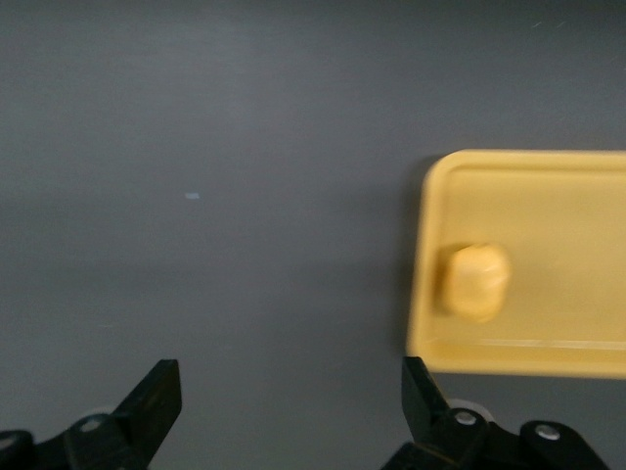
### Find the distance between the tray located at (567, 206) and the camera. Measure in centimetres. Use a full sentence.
The camera sees the tray located at (567, 206) at a depth of 41.9 centimetres.

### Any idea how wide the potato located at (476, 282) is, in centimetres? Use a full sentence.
The width of the potato located at (476, 282) is 6.4 centimetres.

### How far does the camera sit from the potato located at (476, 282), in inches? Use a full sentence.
The distance from the camera to the potato located at (476, 282) is 15.8 inches.

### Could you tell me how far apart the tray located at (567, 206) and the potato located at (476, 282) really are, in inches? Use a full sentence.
The actual distance between the tray located at (567, 206) and the potato located at (476, 282) is close to 5.5 inches.

